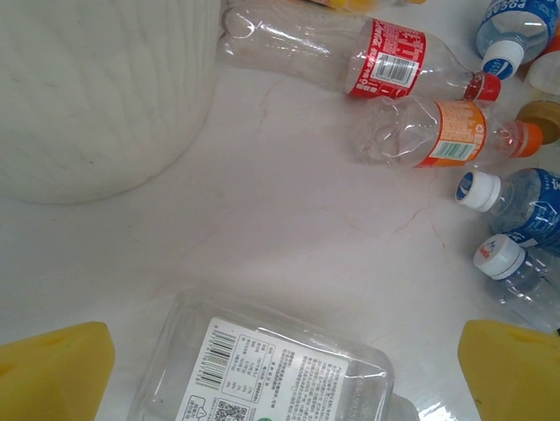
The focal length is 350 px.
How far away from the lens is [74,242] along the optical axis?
24.5cm

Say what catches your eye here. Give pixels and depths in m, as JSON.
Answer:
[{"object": "white label", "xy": [271, 366], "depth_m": 0.197}]

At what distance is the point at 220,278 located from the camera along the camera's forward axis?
255 millimetres

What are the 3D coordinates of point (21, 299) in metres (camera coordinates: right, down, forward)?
(-0.172, 0.059, 0.230)

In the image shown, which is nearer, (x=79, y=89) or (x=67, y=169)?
(x=79, y=89)

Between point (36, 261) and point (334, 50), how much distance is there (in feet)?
0.917

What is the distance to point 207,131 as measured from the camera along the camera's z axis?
0.287 meters

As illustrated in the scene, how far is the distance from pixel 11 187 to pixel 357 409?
244 millimetres

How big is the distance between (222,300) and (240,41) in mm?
222

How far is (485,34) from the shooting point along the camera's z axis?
1.092 ft

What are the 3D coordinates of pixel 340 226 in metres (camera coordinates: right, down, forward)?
(0.049, 0.012, 0.282)

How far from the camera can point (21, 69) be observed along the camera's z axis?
115 mm

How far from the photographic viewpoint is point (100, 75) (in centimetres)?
13.8

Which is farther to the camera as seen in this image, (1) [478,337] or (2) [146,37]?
(2) [146,37]

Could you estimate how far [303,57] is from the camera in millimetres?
307

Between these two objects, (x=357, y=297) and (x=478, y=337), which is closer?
(x=478, y=337)

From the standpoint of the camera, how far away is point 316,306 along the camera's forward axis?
260 mm

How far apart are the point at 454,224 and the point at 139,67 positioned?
0.269m
